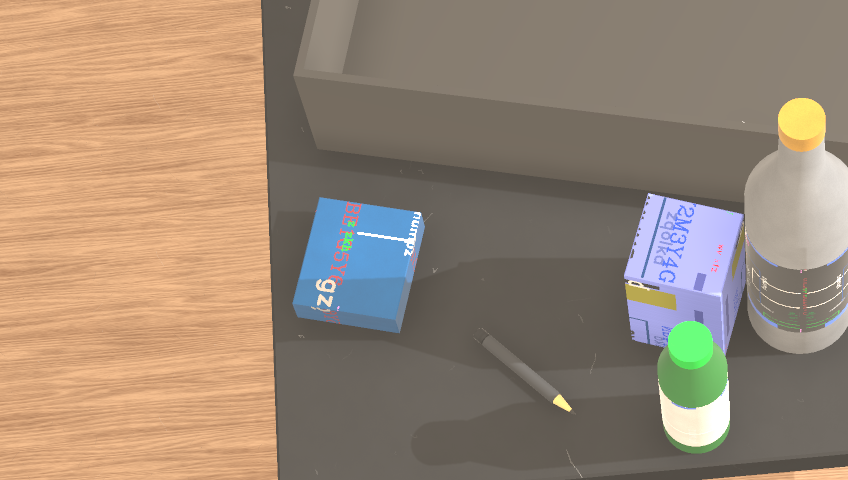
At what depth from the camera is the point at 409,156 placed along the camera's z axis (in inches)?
85.99

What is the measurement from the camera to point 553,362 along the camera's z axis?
210.9cm

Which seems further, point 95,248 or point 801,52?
point 95,248

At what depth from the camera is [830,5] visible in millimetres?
2202

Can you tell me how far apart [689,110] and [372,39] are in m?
0.254

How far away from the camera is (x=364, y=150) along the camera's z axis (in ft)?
7.185

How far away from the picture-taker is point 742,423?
207.2cm

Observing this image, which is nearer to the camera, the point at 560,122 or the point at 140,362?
the point at 560,122

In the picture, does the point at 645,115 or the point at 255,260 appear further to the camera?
the point at 255,260

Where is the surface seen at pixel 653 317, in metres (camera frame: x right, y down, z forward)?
(0.164, 0.055, 2.057)

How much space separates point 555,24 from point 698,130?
0.215 meters

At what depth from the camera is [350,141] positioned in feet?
7.152

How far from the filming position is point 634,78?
86.41 inches

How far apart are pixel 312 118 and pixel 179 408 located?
0.858m

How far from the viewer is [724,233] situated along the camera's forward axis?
6.582 ft

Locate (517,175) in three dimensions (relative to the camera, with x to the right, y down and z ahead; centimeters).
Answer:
(7.1, -4.9, 217.5)

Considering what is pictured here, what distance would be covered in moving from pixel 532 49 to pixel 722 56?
0.145m

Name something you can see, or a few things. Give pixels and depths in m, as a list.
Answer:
- bottle [694, 389]: 1.964 m
